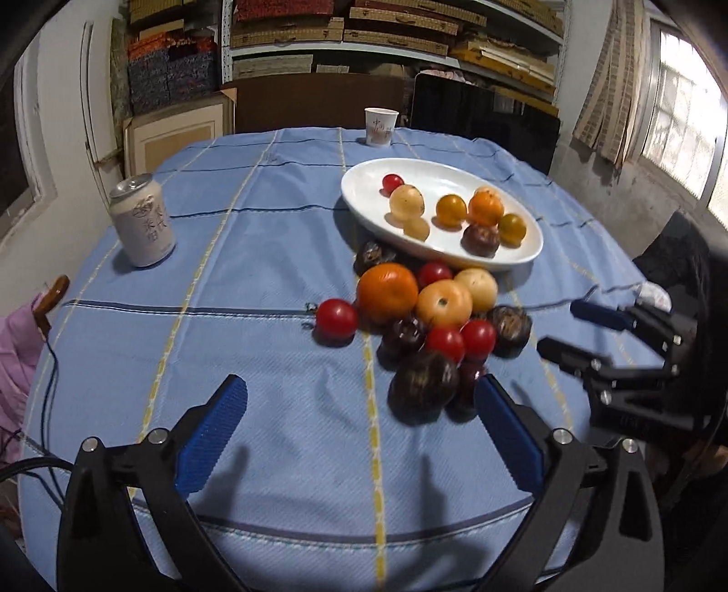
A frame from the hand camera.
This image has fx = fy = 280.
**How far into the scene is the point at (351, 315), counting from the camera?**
19.4 cm

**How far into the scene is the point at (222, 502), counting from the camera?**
11.4 cm

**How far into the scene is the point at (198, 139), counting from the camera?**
101.1 cm

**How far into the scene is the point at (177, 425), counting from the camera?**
7.0 cm

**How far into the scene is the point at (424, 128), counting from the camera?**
119.1 cm

